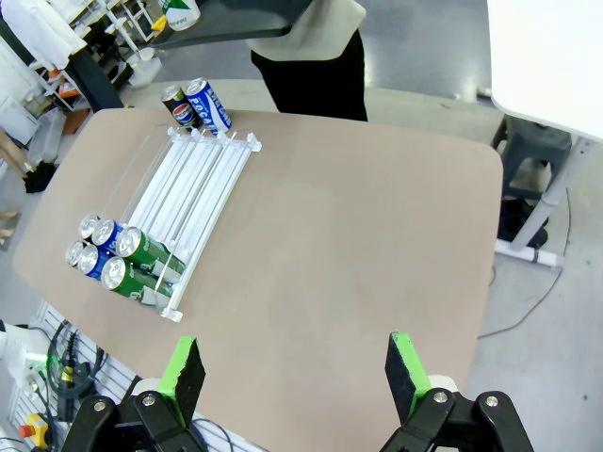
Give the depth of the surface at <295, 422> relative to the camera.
That's 44.2 cm.
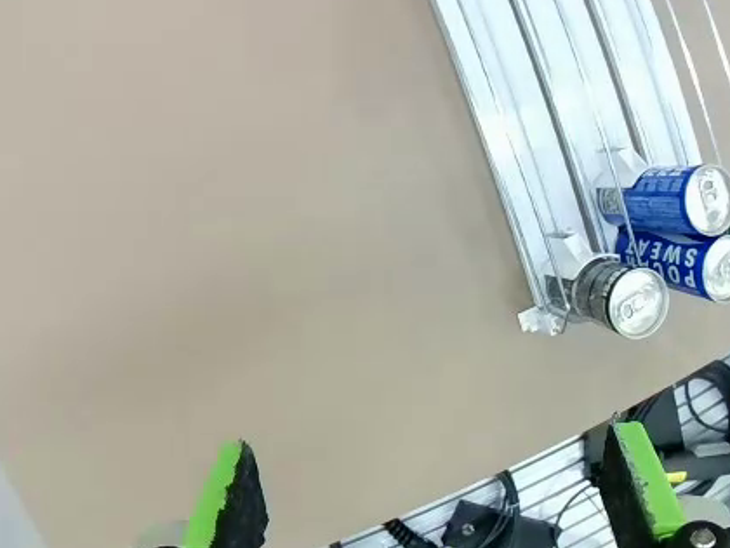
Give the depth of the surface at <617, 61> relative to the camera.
That's 52.3 cm.
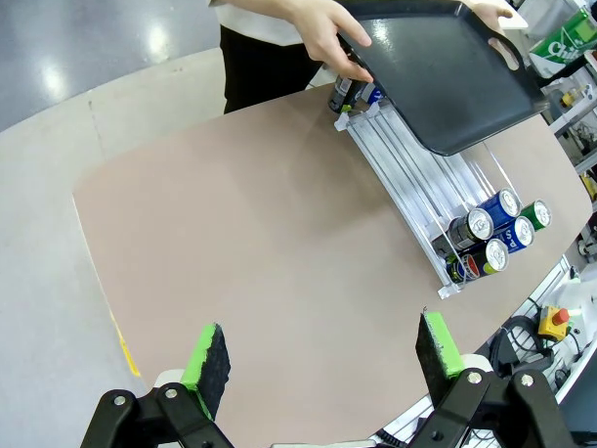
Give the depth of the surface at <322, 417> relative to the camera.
That's 47.7 cm.
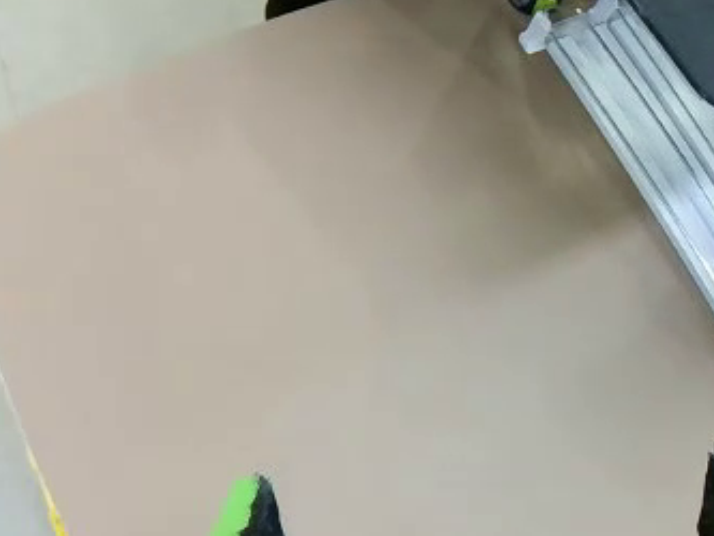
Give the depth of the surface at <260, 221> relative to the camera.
That's 56.0 cm.
